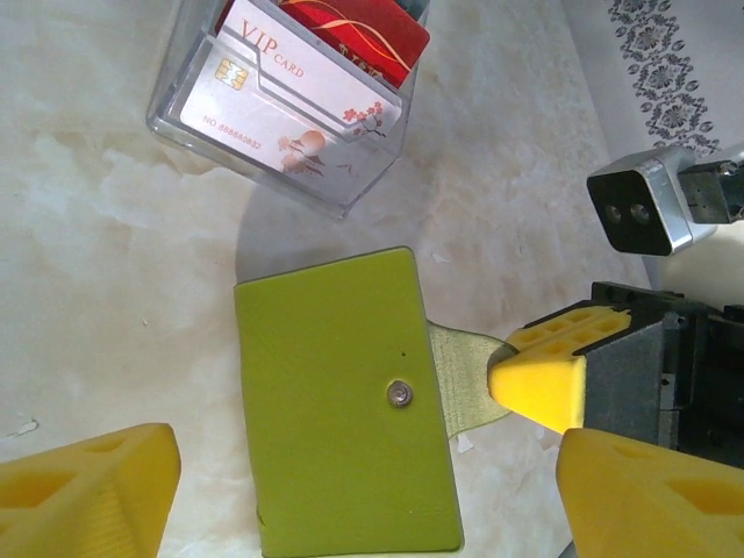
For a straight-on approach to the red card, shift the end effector zero inches right and three inches up.
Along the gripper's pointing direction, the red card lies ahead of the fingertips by seven inches.
